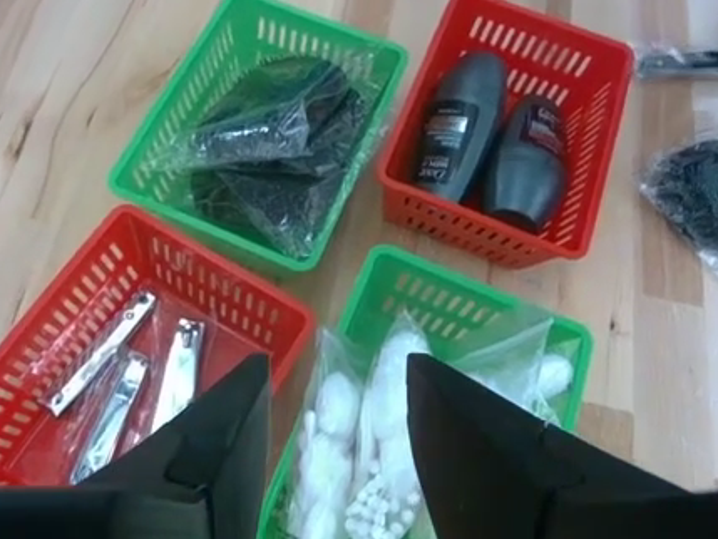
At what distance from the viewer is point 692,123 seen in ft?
1.334

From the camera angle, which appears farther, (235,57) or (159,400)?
(235,57)

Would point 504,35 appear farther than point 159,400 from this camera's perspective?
Yes

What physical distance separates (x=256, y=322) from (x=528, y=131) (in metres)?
0.193

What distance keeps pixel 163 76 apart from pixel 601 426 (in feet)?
1.131

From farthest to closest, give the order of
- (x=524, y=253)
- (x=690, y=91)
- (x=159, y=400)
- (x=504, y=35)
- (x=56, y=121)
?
1. (x=690, y=91)
2. (x=504, y=35)
3. (x=56, y=121)
4. (x=524, y=253)
5. (x=159, y=400)

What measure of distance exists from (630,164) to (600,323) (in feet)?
0.392

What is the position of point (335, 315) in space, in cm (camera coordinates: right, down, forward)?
(-1.4, 2.7, 31.2)

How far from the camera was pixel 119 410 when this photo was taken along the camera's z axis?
0.872 ft

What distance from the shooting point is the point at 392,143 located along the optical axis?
0.959 ft

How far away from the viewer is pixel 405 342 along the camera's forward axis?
0.219 m

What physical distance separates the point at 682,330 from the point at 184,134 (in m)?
0.308

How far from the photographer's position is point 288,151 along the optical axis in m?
0.252

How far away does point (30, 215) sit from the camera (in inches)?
11.94

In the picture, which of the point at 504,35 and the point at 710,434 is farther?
the point at 504,35

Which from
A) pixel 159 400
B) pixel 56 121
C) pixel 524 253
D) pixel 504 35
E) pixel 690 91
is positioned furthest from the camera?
pixel 690 91

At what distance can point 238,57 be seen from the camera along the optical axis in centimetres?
34.2

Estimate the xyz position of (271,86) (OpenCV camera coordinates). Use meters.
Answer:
(-0.048, -0.100, 0.295)

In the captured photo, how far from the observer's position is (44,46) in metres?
0.349

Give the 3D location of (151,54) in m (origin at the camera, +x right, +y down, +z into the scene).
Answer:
(-0.143, -0.148, 0.360)

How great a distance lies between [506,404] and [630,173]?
0.346 m

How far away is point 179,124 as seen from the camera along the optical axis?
0.302 metres

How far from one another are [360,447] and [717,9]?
1.491 ft
